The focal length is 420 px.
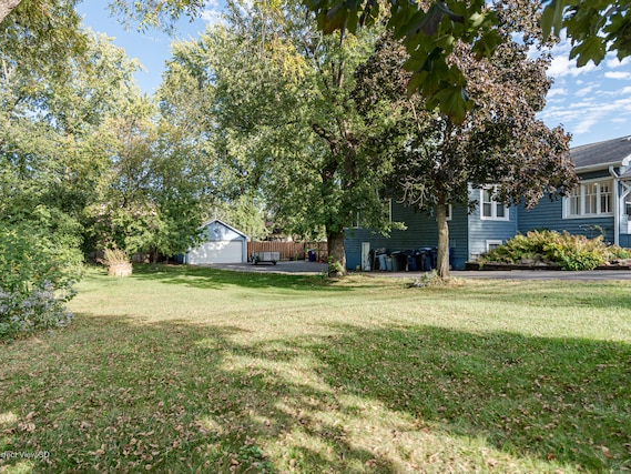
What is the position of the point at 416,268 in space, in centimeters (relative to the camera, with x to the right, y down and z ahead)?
(481, 147, 1968)

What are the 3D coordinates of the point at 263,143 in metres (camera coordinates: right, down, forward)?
(-2.02, -3.64, 16.34)

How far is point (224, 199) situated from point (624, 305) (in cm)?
3426

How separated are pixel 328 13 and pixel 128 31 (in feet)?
28.5

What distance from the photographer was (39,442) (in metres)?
3.08

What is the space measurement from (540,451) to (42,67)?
489 inches

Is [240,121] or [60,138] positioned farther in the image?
[60,138]

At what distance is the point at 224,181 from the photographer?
117 ft

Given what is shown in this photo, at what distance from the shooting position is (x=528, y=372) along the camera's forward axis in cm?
418

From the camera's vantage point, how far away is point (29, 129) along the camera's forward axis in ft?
75.1

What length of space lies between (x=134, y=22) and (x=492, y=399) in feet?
30.8

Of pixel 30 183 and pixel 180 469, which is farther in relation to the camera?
pixel 30 183

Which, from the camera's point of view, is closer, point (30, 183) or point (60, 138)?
point (30, 183)

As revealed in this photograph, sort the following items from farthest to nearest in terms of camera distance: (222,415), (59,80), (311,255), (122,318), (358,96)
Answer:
(311,255) > (358,96) > (59,80) > (122,318) > (222,415)

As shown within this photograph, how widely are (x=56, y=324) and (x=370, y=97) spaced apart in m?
9.49

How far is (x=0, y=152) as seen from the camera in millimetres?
23891

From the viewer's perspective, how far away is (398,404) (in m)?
3.60

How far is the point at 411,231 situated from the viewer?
21.4 m

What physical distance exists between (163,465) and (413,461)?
164cm

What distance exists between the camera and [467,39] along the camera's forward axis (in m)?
2.60

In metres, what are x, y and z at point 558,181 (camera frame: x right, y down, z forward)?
(6.74, -1.54, 11.35)

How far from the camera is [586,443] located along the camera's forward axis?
2846 millimetres

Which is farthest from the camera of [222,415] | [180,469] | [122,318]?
[122,318]
